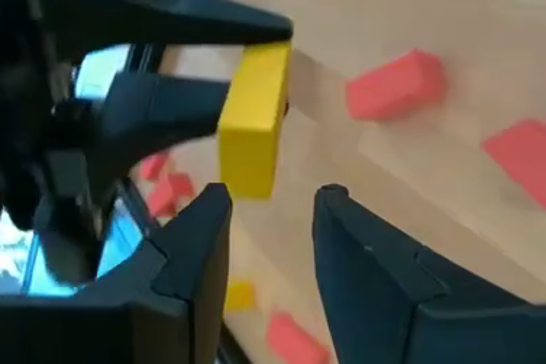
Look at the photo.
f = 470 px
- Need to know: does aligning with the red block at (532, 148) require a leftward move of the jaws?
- no
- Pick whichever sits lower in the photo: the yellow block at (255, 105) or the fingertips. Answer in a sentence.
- In the photo, the fingertips appear lower than the yellow block at (255, 105).
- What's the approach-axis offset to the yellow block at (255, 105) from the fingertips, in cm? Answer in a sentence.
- For the fingertips to be even with the yellow block at (255, 105), the arm must advance 3.7 centimeters.
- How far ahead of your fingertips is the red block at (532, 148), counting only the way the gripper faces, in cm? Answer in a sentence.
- The gripper's remaining advance to be level with the red block at (532, 148) is 13.6 centimeters.
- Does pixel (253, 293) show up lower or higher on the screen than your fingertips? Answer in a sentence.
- In the photo, pixel (253, 293) appears lower than the fingertips.
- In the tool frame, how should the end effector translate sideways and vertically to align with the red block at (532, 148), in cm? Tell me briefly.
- You'd move 15.3 centimeters to the right and 4.3 centimeters down.
